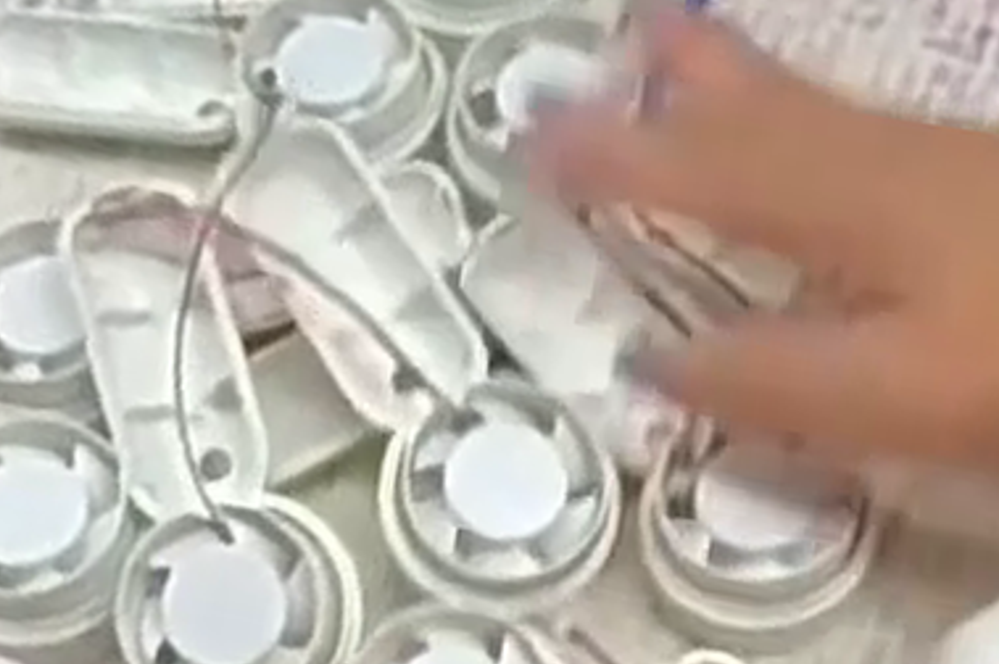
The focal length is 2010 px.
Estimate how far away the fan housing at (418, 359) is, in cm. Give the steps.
Endpoints: (234, 163), (583, 589)
True size ≈ 11.1 cm
Apparent size = √((583 - 234)² + (589 - 163)²) = 551 px
Distance from the camera = focal length · true size / apparent size = 2010 · 11.1 / 551 = 40.5 cm
